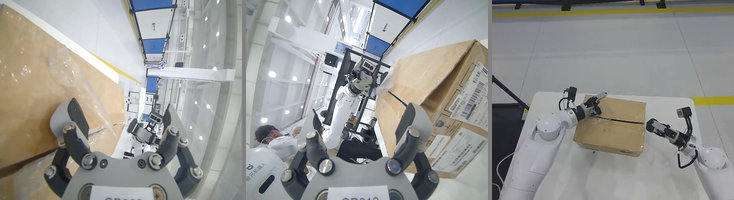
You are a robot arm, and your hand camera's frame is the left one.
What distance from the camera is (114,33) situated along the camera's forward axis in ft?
5.706

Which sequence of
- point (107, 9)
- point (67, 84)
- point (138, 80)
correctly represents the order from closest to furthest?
1. point (67, 84)
2. point (107, 9)
3. point (138, 80)

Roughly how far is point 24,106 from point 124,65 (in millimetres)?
2648

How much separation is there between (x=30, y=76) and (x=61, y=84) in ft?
0.107

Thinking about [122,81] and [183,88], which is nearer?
[122,81]

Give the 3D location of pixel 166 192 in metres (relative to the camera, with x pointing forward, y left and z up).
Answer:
(0.045, -0.024, -0.051)

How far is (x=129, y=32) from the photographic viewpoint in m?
2.446

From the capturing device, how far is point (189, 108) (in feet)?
19.212

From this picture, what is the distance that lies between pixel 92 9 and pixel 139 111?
64.18 inches

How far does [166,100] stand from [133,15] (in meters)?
5.629

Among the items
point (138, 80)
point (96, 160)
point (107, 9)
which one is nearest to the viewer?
point (96, 160)

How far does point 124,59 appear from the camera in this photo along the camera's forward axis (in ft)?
7.968

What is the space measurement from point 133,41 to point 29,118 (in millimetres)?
3337

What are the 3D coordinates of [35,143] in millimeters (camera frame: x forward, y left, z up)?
(82, 86, -43)

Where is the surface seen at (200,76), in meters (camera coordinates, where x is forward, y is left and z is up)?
(4.435, -3.938, 1.195)

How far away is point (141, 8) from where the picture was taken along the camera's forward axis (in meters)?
2.098

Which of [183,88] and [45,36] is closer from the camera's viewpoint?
[45,36]

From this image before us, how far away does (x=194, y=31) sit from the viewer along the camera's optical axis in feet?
15.343

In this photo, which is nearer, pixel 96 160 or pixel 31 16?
pixel 96 160

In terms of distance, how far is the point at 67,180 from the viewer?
0.061 m

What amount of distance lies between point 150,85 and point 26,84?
6322mm

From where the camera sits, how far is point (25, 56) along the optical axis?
7.2 centimetres

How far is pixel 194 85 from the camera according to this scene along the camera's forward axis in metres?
5.608
